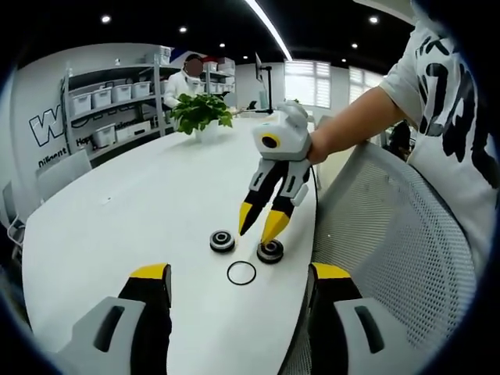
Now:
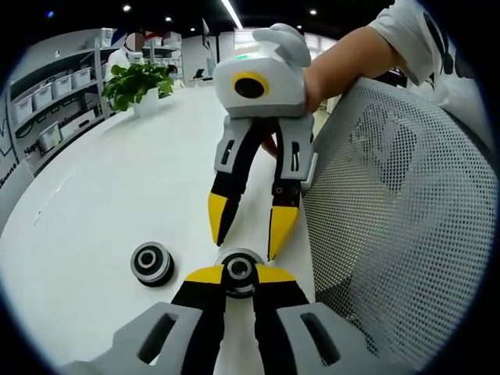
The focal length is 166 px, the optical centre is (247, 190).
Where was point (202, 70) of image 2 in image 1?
[255, 102]
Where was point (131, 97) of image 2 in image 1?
[196, 124]
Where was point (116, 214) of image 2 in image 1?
[194, 213]
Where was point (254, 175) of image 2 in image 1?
hidden
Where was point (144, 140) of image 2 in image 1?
[210, 165]
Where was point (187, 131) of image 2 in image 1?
[245, 165]
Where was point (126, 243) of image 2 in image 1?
[202, 230]
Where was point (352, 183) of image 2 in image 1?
[346, 214]
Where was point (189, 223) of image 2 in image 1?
hidden
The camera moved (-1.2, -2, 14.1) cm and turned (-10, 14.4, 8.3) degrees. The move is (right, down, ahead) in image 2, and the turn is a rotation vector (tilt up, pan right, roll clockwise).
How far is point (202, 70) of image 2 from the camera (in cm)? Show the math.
Same point in image 1: (255, 102)
Lens distortion: too large to triangulate
Estimated depth ≈ 157.1 cm
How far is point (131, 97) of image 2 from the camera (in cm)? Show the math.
Same point in image 1: (196, 124)
Lens distortion: too large to triangulate
Estimated depth ≈ 51.2 cm
